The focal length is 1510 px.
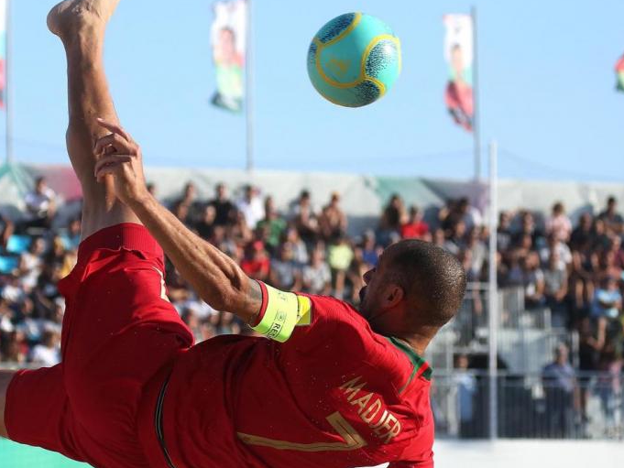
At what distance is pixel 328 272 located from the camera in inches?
771

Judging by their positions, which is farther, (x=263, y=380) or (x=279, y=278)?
(x=279, y=278)

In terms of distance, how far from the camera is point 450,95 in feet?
83.3

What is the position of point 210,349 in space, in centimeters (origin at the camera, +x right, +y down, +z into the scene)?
(-37, 42, 553)

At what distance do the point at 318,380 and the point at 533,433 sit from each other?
41.3 feet

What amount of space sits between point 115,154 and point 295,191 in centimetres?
1739

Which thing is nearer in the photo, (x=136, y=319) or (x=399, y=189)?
(x=136, y=319)

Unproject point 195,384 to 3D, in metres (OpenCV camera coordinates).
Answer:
(-0.42, 0.54, 5.39)

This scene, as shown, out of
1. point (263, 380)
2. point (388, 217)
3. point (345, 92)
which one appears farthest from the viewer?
point (388, 217)

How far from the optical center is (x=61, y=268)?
18.4 m

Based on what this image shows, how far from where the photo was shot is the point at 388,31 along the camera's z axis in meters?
6.90

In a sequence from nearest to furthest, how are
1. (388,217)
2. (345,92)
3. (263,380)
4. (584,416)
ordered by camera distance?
(263,380) < (345,92) < (584,416) < (388,217)

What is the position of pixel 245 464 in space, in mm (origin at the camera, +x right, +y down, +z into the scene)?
(-246, 850, 5535)

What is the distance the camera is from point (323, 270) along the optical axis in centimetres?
1949

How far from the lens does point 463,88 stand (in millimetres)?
25476

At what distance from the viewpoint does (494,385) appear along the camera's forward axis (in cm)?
1698

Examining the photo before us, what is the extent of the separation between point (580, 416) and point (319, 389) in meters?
12.9

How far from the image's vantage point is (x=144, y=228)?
5882mm

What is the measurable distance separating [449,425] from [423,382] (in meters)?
11.6

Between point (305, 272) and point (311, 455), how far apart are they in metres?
13.9

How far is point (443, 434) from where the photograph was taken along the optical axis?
1692cm

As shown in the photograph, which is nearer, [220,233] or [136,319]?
[136,319]

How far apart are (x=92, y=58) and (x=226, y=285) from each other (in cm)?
179
